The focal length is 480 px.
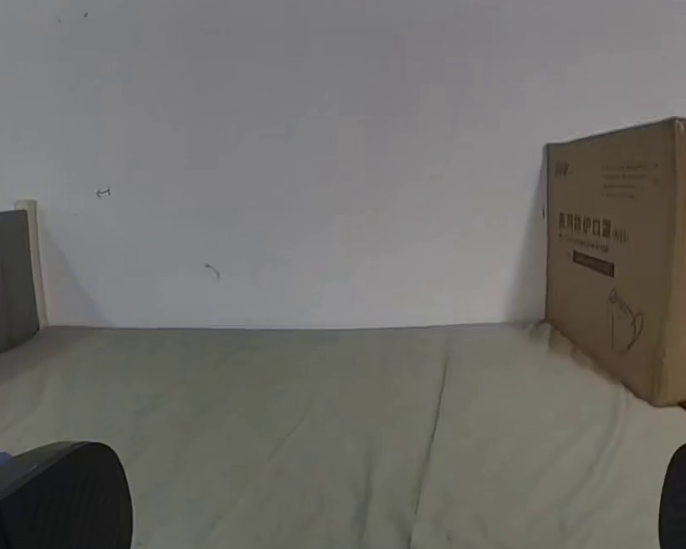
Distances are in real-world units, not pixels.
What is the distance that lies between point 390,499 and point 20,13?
1705 mm

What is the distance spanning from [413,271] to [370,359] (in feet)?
1.087

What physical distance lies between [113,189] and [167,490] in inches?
38.47

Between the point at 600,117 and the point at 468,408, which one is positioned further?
the point at 600,117

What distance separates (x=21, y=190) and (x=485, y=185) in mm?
1408

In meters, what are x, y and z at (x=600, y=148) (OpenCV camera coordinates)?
(0.543, -0.260, 0.879)

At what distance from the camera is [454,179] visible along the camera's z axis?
1222mm

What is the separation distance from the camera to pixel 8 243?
114.7 cm

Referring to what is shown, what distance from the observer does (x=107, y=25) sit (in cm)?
118.5

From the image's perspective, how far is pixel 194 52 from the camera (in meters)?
1.191

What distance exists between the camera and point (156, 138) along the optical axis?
1.239m

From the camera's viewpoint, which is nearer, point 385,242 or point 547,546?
point 547,546

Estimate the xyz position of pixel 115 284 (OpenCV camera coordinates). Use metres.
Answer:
(-0.673, 0.040, 1.317)

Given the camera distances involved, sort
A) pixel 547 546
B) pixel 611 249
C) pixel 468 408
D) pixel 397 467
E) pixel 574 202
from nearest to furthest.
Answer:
pixel 547 546 < pixel 397 467 < pixel 468 408 < pixel 611 249 < pixel 574 202

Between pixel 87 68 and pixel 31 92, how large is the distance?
22.5 cm

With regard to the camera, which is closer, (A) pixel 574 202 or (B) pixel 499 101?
(A) pixel 574 202

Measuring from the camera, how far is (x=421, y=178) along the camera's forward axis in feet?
4.024

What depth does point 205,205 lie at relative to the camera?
49.81 inches

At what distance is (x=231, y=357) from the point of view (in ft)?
3.531

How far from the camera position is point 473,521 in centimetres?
48.7

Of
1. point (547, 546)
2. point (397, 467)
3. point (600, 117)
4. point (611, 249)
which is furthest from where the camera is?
point (600, 117)

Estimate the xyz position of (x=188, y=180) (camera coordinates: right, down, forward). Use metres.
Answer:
(-0.430, -0.251, 1.255)

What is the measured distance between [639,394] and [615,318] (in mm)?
171
